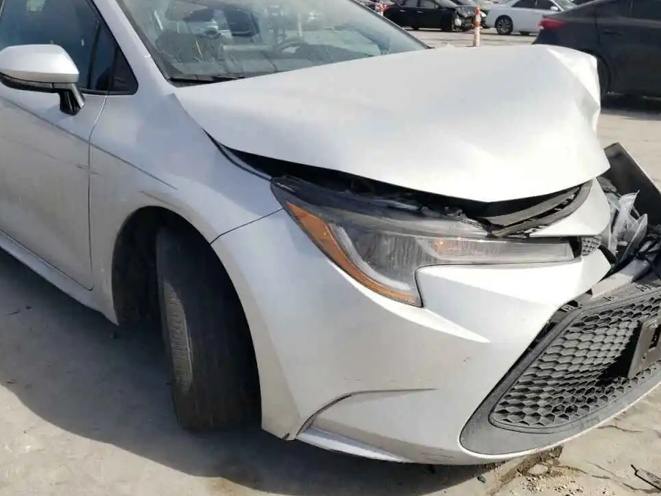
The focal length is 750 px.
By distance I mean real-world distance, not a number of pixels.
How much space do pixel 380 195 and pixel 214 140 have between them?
0.52 m

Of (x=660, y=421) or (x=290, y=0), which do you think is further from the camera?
(x=290, y=0)

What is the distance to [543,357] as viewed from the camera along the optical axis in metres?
1.91

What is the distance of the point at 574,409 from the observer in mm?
2097

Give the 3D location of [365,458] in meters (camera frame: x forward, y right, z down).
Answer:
(2.25, 0.10, 0.62)

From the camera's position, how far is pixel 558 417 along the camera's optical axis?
2056mm

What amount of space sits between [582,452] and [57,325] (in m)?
2.07

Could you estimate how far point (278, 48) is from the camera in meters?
2.73

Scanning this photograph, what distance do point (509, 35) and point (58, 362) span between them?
25150mm

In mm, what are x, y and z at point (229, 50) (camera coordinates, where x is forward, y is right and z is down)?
(2607, -352, -690)

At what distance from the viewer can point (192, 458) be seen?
228 cm

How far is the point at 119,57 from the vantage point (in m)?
2.48

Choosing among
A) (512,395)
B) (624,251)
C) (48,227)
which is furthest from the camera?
(48,227)

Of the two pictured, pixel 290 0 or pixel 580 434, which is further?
pixel 290 0

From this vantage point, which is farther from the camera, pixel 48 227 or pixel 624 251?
pixel 48 227

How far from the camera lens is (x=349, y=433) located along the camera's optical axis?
1.95 meters

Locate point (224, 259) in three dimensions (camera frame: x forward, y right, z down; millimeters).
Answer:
(1970, -279, 31)

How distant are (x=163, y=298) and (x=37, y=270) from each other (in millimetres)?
1018

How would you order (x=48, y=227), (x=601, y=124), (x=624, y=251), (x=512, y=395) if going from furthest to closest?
(x=601, y=124) > (x=48, y=227) > (x=624, y=251) > (x=512, y=395)

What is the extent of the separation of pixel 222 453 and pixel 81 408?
1.83 feet

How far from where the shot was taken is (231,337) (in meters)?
2.11

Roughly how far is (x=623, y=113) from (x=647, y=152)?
234 cm

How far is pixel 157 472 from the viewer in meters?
2.21
